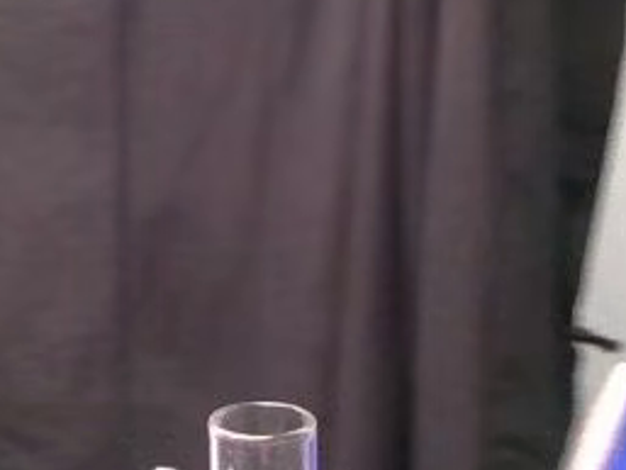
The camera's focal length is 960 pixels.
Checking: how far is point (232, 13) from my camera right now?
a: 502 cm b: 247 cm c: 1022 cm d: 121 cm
d
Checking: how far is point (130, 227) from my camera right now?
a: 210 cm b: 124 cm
b
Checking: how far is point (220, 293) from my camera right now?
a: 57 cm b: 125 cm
b
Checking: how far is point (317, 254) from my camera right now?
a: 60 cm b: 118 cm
b
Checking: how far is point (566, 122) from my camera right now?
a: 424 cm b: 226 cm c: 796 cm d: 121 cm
d
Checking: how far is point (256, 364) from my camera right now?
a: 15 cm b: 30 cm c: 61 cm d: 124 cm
d
